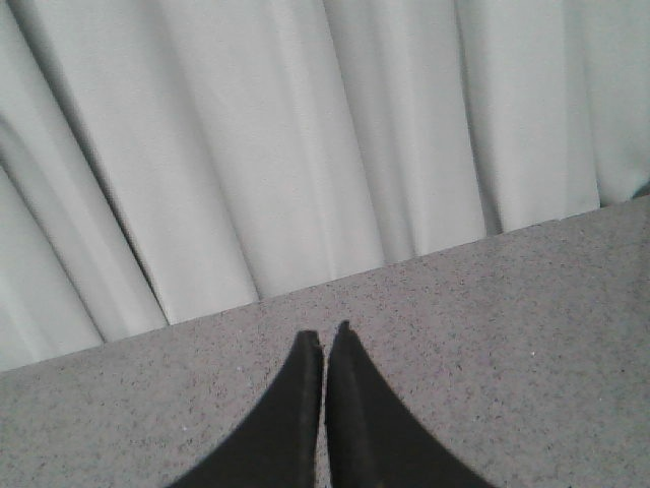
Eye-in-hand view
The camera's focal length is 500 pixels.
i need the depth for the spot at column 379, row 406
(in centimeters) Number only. 8.1
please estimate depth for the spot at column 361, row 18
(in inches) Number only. 19.5
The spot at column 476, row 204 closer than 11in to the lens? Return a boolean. false
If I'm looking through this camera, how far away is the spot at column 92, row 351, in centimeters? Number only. 55.4
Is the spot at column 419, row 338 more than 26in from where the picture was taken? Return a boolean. false
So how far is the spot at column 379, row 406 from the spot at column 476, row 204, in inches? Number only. 21.6
